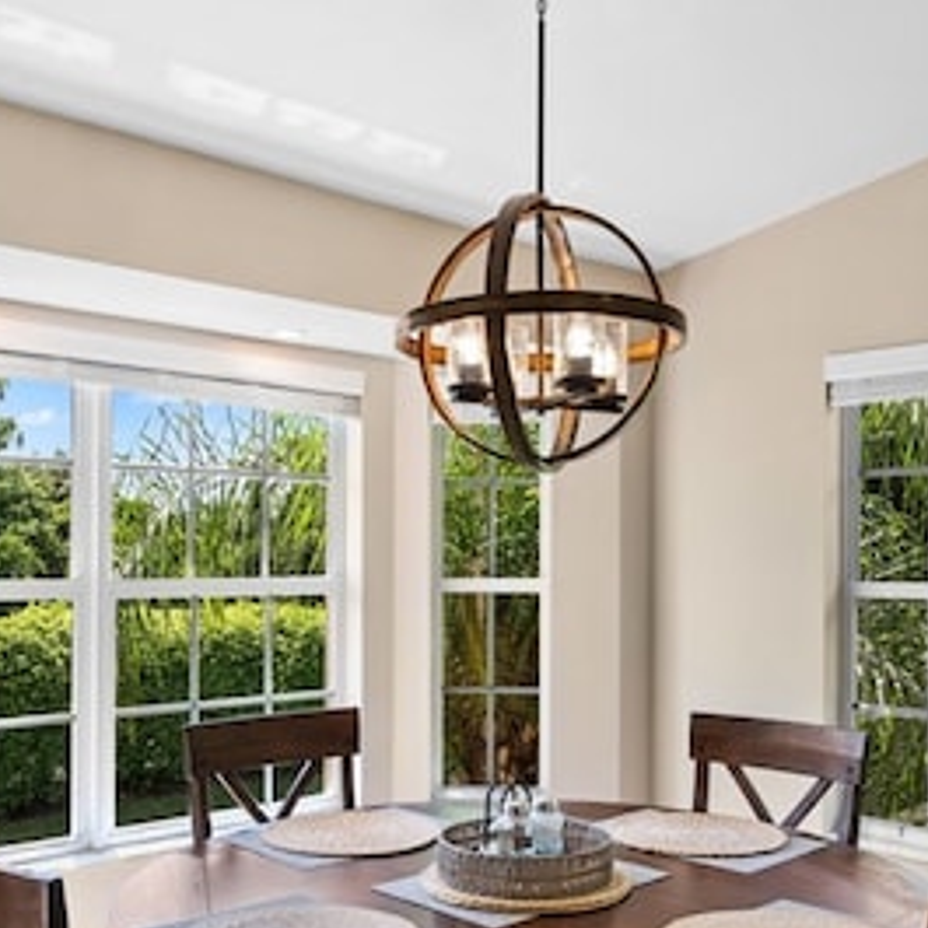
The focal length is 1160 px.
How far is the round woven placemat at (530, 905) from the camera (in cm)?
202.8
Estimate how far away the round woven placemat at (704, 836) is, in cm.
250.2
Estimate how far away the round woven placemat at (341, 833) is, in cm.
250.4
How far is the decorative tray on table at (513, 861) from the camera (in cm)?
204.9
